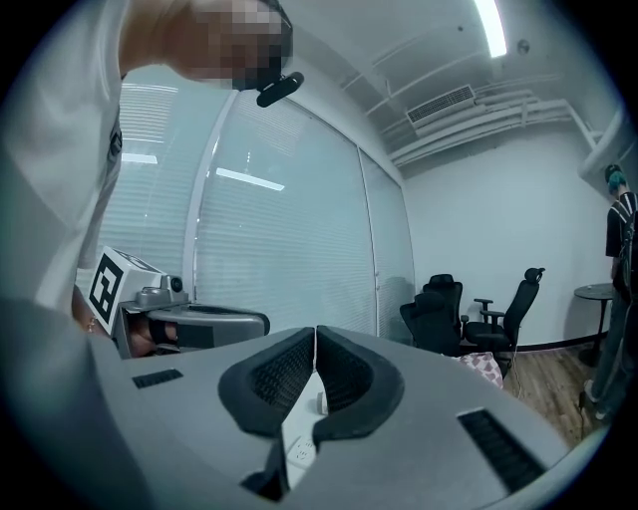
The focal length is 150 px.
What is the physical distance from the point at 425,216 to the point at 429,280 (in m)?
0.925

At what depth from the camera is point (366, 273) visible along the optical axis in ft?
3.394

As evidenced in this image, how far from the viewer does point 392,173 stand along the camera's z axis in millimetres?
1817

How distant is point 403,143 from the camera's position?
189.2 centimetres

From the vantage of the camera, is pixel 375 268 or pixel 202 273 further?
pixel 375 268

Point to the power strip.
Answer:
[299, 443]

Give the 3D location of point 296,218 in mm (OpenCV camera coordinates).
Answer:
(-107, -157, 716)

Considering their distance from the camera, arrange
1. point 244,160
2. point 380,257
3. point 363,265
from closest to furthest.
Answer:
point 244,160 → point 363,265 → point 380,257

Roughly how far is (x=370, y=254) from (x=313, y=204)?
1.935ft

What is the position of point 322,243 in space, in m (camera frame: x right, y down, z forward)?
(0.020, -0.040, 0.802)

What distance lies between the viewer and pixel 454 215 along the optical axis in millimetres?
1620

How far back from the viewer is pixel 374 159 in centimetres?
148.5

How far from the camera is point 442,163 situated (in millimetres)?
1704

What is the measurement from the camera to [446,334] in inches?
38.03

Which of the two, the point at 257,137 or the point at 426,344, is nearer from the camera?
the point at 257,137

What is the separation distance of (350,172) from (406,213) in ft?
4.346

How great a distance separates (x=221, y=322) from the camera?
106 mm

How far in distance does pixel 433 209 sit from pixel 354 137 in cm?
151.5
